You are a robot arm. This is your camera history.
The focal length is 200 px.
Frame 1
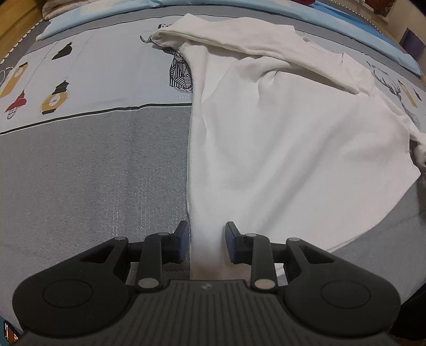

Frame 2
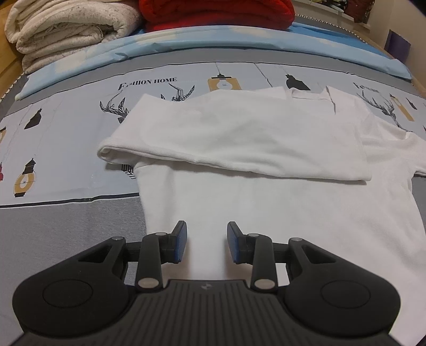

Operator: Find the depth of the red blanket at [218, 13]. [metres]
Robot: ~0.523 meters
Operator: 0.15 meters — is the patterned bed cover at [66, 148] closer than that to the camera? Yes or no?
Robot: no
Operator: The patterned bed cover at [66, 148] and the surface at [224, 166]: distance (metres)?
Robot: ~0.271 meters
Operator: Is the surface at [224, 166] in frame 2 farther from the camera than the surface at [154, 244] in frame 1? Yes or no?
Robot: yes
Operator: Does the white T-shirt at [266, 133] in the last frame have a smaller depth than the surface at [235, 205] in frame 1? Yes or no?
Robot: no
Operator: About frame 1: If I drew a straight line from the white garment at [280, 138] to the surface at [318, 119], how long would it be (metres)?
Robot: ~0.077 meters
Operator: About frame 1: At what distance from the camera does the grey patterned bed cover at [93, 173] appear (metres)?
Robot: ~0.211 meters
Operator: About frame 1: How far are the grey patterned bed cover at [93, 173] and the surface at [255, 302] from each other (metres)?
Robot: ~0.226 meters
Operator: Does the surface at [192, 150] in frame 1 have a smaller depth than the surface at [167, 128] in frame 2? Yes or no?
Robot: yes
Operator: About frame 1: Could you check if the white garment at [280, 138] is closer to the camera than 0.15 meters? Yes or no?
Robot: no
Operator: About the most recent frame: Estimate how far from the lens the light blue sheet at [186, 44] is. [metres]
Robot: ~0.460 meters
